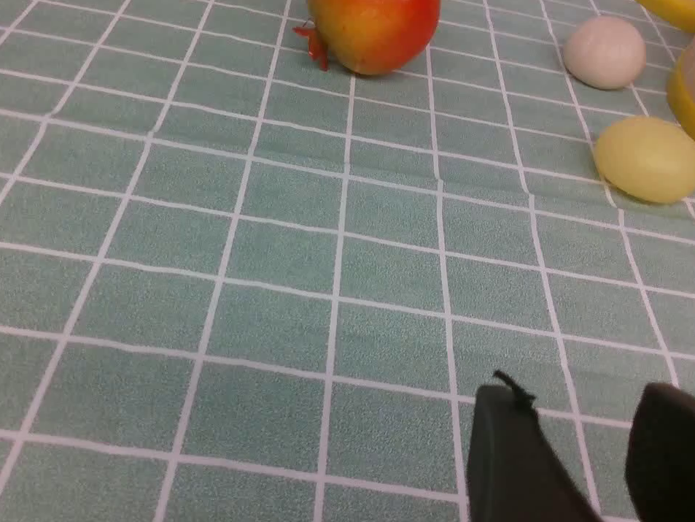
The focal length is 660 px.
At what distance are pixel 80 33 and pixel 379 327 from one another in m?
0.255

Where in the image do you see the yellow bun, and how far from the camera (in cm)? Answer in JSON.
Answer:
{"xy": [649, 160], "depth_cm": 33.9}

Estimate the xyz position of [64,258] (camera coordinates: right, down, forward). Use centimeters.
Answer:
(-11.4, -0.1, 26.3)

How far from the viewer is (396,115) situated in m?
0.381

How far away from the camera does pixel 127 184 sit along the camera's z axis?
0.981ft

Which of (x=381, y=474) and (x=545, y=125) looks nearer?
(x=381, y=474)

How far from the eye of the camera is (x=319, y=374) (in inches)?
9.80

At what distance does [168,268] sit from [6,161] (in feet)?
0.314

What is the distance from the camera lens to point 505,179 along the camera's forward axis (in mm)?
359

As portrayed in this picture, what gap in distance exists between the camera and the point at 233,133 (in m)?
0.340

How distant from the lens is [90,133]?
318mm

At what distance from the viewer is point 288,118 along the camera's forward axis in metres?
0.359

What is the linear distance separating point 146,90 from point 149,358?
6.86 inches

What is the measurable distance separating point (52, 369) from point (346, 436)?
10.6cm

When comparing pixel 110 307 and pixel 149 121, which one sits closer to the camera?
pixel 110 307

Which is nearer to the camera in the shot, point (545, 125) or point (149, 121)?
point (149, 121)

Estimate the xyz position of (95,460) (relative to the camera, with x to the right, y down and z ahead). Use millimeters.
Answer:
(-81, 64, 209)

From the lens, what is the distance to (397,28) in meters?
0.360
